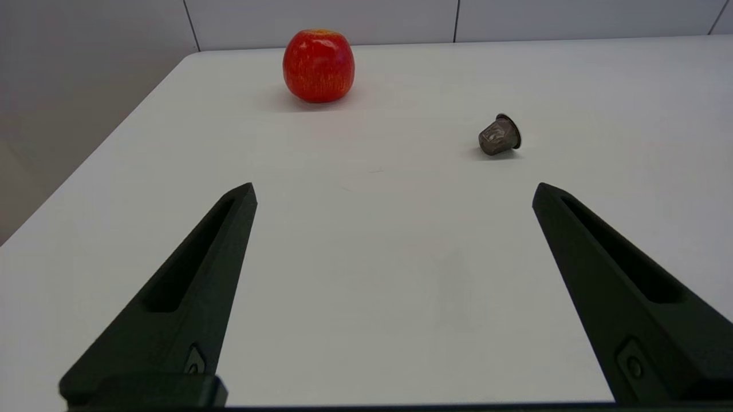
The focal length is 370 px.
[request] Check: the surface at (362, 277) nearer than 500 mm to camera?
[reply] Yes
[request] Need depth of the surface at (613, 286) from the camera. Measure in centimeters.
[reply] Around 8.4 cm.
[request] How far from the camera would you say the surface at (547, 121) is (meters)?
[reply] 0.394 m.
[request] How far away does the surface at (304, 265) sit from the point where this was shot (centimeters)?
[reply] It's about 24.6 cm away.
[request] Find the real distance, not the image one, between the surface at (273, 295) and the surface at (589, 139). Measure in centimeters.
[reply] ~32.8 cm
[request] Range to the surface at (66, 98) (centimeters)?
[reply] 64.2 cm or so.
